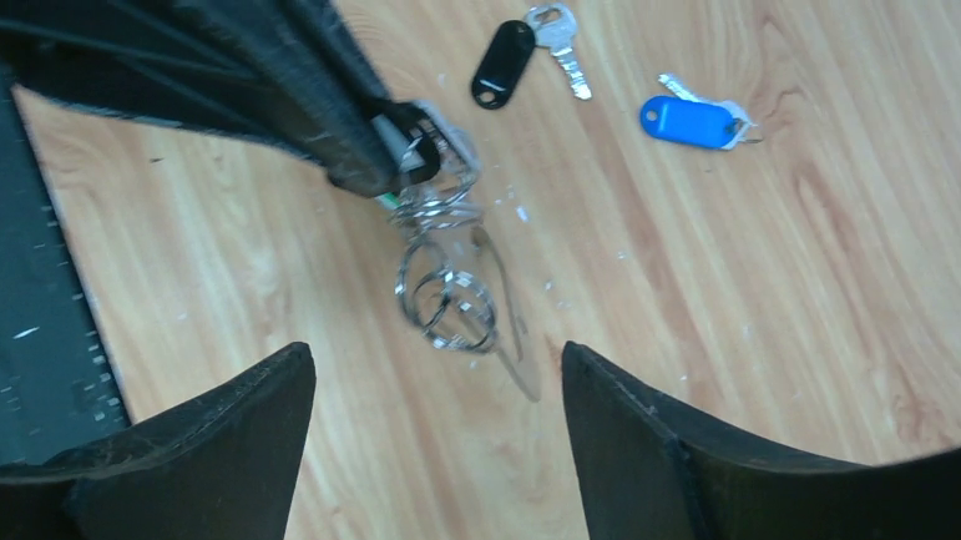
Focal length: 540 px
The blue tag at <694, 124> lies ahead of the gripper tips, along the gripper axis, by 0.158 m.
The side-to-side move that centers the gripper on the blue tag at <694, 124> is 0.135 m right.
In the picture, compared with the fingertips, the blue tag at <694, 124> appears higher.
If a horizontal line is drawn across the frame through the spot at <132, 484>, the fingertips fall above it.
